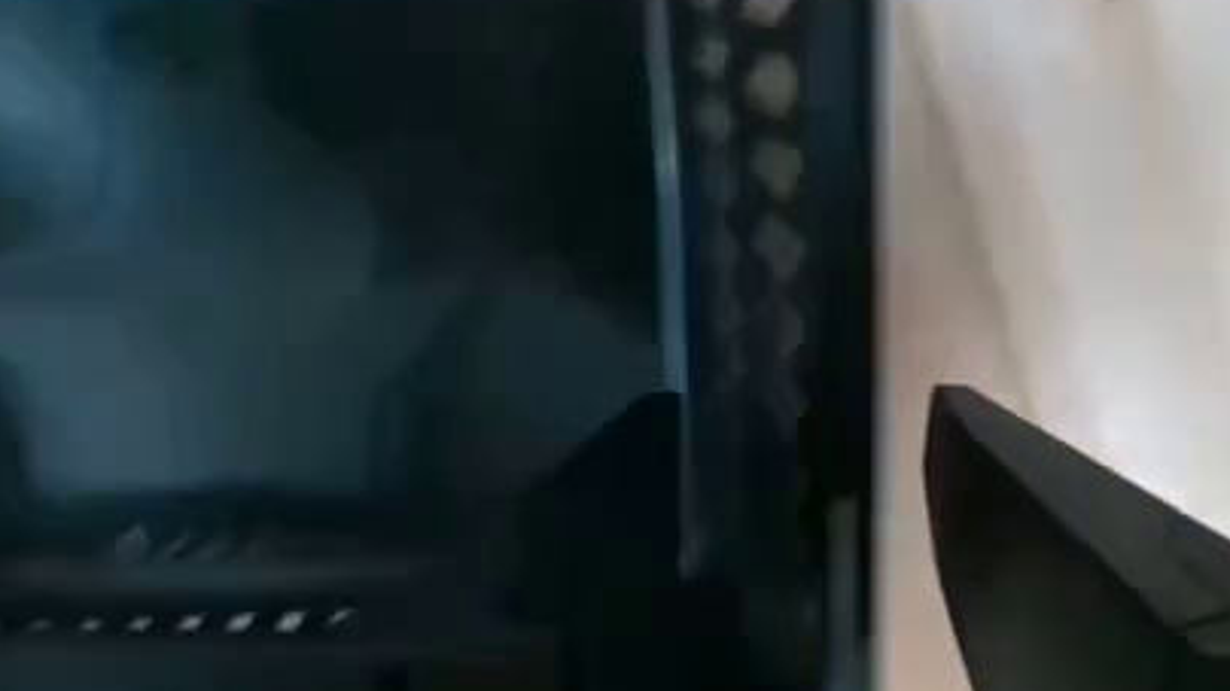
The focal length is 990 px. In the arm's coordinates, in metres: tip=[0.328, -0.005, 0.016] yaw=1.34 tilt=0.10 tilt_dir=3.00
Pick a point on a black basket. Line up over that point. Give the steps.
Black basket: at (296, 35)
Where the gripper would land: (783, 348)
Error right in the picture: about -0.061 m
Error up in the picture: about 0.042 m
Picture right, in the arm's axes = (cos(yaw), sin(yaw)) = (cos(1.34), sin(1.34)) = (0.229, 0.973)
Picture up, in the arm's axes = (-sin(yaw), cos(yaw)) = (-0.973, 0.229)
Move = error right * picture right + error up * picture up = -0.061 * (0.229, 0.973) + 0.042 * (-0.973, 0.229) = (-0.055, -0.050) m
Goal = tip + move = (0.328, -0.005) + (-0.055, -0.050) = (0.273, -0.055) m
Length of the move = sqrt((-0.055)^2 + (-0.050)^2) = 0.074 m
Already lined up (within 0.02 m)? 0.074 >= 0.02, so no
